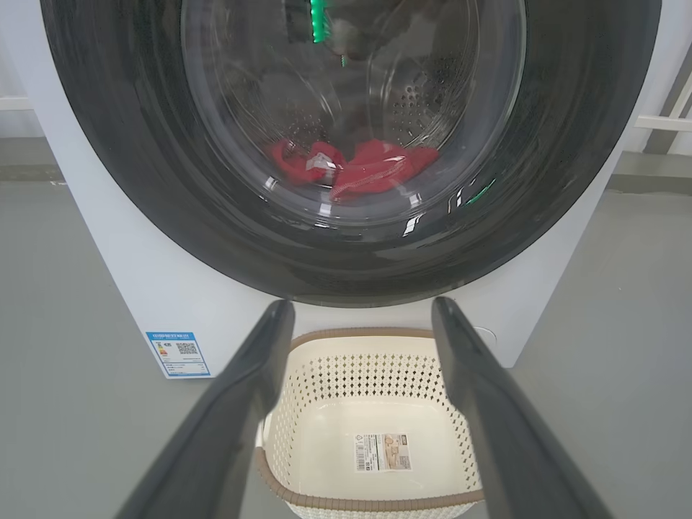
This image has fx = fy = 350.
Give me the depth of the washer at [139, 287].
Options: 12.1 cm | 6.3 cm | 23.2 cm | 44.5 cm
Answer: 44.5 cm
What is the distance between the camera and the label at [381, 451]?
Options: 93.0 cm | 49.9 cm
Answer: 49.9 cm
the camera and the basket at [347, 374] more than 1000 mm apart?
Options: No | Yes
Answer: No
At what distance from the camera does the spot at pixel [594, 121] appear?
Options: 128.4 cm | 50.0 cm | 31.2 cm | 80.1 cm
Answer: 31.2 cm
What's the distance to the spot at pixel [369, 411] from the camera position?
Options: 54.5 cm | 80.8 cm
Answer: 54.5 cm
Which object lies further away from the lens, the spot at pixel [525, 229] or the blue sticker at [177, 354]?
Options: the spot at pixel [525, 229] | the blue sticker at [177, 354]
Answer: the blue sticker at [177, 354]
